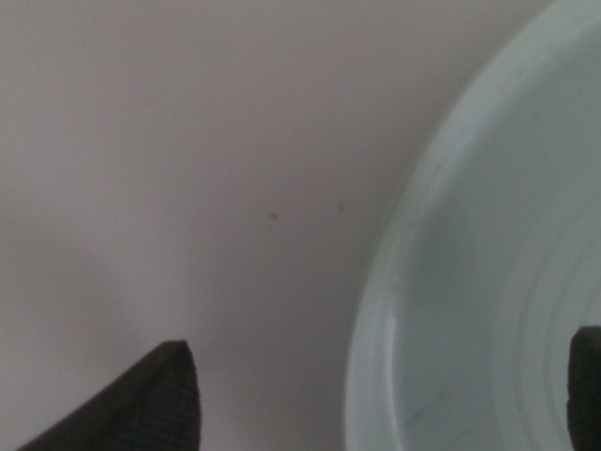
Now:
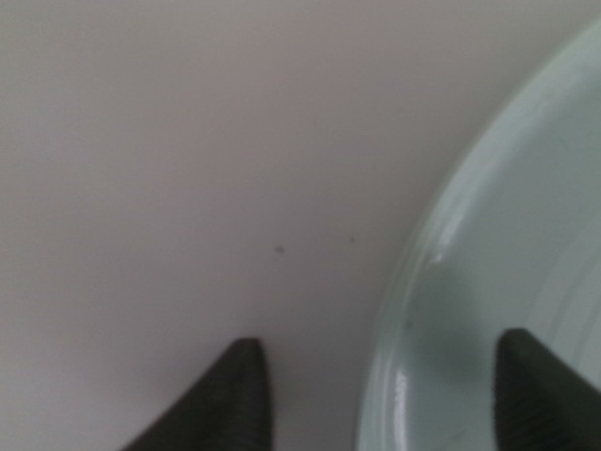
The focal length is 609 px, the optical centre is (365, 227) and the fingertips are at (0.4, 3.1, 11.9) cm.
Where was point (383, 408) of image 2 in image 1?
[372, 361]
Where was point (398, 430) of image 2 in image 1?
[387, 386]
